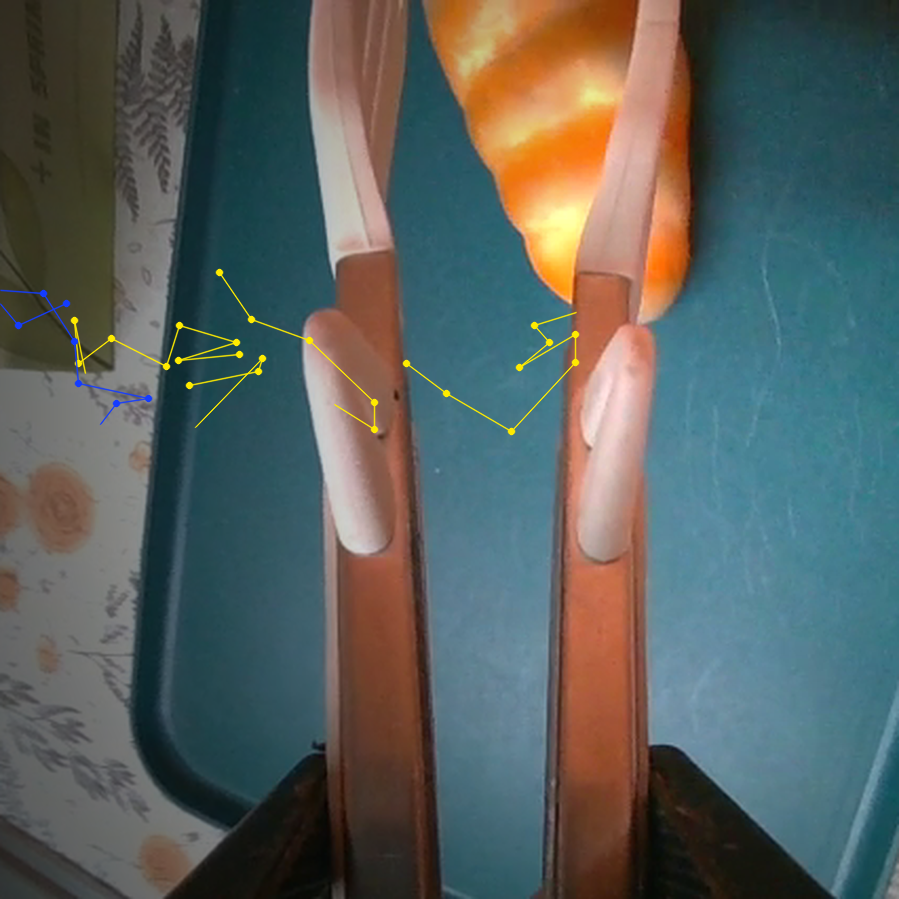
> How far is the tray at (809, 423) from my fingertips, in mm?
167
